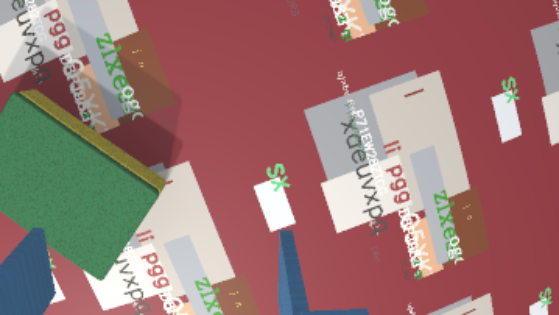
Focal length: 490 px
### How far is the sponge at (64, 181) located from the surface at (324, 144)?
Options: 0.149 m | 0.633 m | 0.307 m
0.149 m

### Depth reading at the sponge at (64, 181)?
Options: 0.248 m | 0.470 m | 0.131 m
0.248 m

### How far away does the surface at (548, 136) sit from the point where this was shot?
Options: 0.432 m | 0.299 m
0.299 m

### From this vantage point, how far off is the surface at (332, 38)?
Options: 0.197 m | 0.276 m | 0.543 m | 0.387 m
0.276 m

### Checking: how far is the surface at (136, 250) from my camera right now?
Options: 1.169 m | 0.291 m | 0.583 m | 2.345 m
0.291 m

